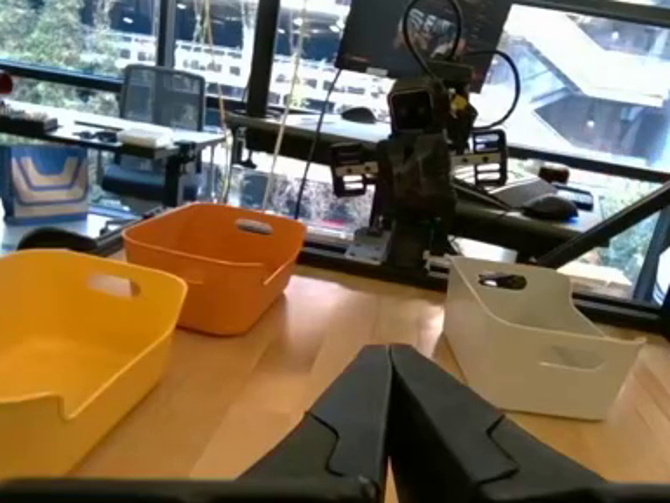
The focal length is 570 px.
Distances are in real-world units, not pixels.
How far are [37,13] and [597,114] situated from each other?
10.200ft

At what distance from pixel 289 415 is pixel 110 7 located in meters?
3.384

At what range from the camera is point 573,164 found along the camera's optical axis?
2934 millimetres

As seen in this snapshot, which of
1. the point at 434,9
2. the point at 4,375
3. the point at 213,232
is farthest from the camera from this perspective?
the point at 434,9

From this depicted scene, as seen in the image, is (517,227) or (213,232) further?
(517,227)

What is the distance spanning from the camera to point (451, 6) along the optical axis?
1.068 m

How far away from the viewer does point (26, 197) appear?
3286 millimetres

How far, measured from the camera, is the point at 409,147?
0.561 meters

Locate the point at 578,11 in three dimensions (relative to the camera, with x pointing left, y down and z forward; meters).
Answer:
(-1.159, -1.141, 2.712)

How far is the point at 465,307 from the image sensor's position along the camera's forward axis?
538 millimetres

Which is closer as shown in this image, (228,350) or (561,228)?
(228,350)

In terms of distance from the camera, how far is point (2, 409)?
25.7 centimetres

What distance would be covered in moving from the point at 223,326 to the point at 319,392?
11.7 cm

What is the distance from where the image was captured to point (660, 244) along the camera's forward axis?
3.055 meters

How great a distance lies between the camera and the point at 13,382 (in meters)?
0.399

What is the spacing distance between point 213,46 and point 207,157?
97.0cm

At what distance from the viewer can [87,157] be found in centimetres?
338.1

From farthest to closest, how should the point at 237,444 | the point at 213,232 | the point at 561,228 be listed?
1. the point at 561,228
2. the point at 213,232
3. the point at 237,444

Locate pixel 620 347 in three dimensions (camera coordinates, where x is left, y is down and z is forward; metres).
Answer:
(-0.234, 0.079, 0.457)

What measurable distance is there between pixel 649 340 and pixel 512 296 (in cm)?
20.9

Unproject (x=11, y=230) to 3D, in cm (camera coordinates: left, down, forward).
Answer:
(185.8, -11.8, 322.2)

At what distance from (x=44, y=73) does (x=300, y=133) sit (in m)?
2.875
